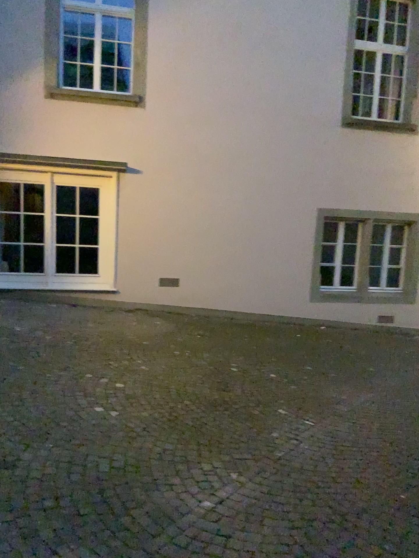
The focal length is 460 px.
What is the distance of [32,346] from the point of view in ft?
15.4

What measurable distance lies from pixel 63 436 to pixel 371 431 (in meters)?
2.36

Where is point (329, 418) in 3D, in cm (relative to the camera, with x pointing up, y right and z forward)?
(-125, 103, 397)

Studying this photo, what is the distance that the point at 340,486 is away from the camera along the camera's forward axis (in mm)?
2824

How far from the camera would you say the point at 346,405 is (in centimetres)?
432

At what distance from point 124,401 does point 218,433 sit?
827 mm

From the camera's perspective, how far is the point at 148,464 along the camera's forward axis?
113 inches

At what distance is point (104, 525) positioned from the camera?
7.52 ft

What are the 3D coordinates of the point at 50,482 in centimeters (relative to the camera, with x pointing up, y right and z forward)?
(-116, -88, 257)

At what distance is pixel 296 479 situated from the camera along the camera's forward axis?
289 centimetres

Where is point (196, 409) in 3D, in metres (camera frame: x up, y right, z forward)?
(-1.13, -0.10, 3.82)

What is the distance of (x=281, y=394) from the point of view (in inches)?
176

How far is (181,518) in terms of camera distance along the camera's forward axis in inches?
94.8

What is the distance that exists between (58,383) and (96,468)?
131cm

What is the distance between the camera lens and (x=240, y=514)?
2.49 m
